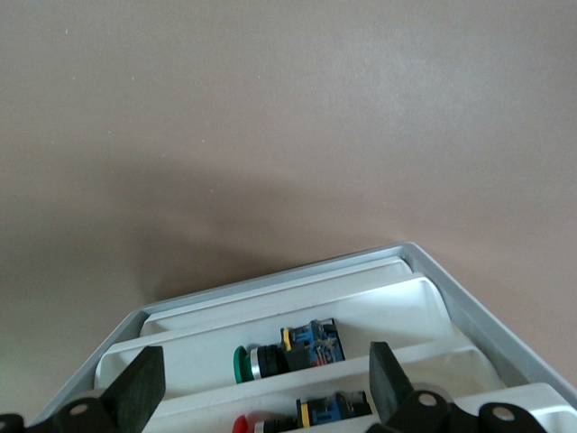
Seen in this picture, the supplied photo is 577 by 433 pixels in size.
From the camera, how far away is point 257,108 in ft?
0.994

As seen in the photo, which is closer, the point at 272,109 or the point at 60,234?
the point at 272,109

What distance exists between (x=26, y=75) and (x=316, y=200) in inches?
10.92

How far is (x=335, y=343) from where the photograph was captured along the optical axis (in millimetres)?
236

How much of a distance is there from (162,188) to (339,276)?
182 mm

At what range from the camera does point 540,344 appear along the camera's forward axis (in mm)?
352

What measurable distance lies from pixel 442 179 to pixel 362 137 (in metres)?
0.081

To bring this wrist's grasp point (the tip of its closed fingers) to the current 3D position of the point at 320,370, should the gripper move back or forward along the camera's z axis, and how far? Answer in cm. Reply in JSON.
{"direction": "forward", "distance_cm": 3.6}

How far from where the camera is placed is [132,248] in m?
0.342

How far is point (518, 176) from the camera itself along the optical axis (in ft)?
1.013

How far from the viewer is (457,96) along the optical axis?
0.964 ft

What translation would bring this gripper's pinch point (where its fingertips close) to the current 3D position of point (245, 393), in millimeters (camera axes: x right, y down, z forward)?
(-16, 37, 34)

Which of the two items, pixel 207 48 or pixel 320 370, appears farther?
pixel 207 48

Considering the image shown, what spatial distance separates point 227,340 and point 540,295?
30.1cm

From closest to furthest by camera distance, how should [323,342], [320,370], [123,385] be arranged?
[123,385] < [320,370] < [323,342]

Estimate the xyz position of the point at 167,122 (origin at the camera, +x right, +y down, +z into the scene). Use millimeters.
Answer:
(-110, -87, 309)

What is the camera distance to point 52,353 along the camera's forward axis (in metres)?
0.379

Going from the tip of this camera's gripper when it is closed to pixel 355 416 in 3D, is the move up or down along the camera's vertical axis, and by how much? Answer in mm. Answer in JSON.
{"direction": "down", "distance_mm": 41}

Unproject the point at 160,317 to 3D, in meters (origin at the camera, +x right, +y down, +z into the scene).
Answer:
(-0.124, 0.092, 0.332)

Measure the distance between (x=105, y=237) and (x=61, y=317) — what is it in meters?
0.109

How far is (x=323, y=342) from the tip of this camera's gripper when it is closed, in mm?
83

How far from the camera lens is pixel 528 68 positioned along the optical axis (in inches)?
11.26

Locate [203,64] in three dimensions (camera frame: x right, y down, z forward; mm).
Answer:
(-75, -132, 295)

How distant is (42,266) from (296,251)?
258mm

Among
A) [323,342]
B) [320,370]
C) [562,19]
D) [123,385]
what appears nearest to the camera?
[123,385]

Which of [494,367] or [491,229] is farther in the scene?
[491,229]

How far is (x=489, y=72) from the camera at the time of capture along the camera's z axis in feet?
0.944
